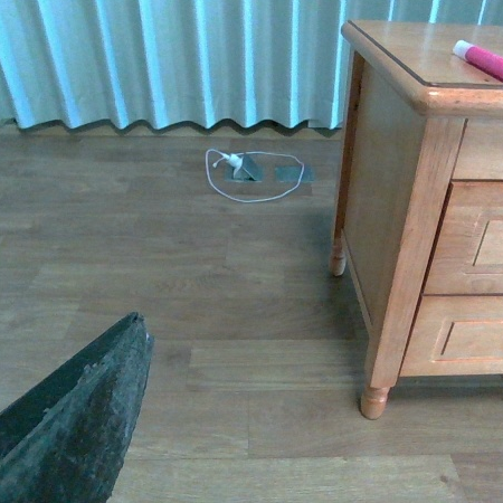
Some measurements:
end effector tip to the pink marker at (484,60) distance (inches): 16.8
